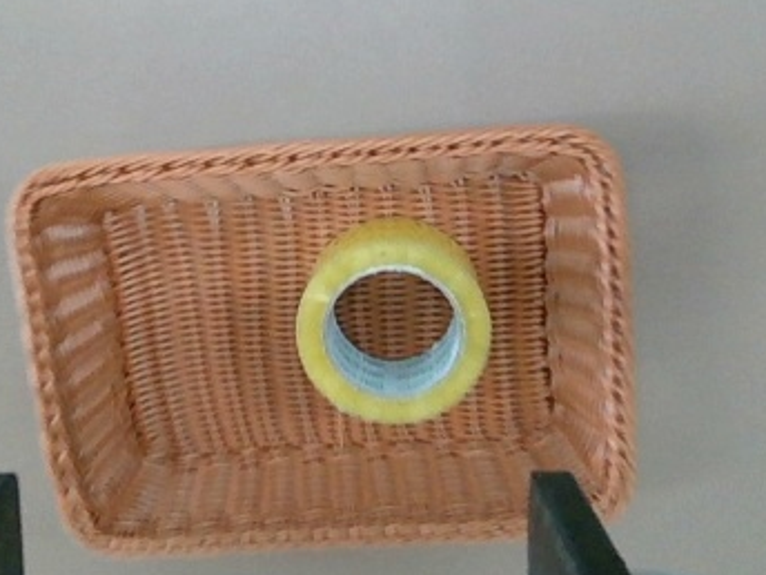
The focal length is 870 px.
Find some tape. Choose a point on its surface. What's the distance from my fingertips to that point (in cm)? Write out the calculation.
Where the fingertips would meet: at (277, 492), depth ~ 16.4 cm
Tape: at (372, 388), depth ~ 51.0 cm
Forward = object depth - fingertip depth = 51.0 - 16.4 = 34.6 cm
Right of the fingertips ~ 3.5 cm
Down from the fingertips ~ 6.9 cm
Distance = sqrt(forward**2 + right**2 + down**2) = sqrt(34.6**2 + 3.5**2 + 6.9**2) = 35.5 cm
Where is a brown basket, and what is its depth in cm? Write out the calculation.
Position in the image: (163, 266)
Edge pixels: (32, 366), (629, 324)
Apparent span = sqrt((629 - 32)**2 + (366 - 324)**2) = 598 px
Physical span ~ 34.4 cm
Depth = focal length * physical span / apparent span = 870 * 34.4 / 598 = 50.0 cm
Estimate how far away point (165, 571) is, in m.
0.586
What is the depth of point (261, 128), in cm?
53.2
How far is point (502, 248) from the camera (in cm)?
53.7
